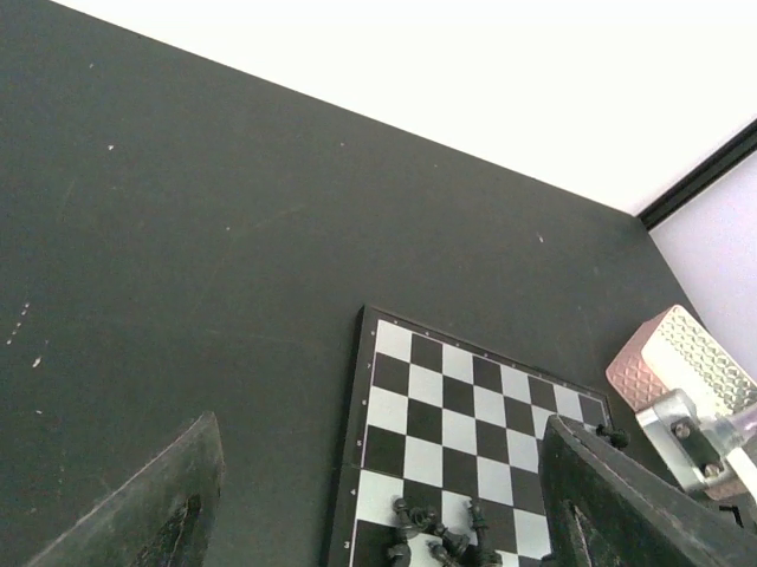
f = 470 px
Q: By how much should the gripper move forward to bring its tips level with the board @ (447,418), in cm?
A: 21.7
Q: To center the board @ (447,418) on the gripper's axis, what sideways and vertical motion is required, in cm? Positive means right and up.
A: (5.0, -18.4)
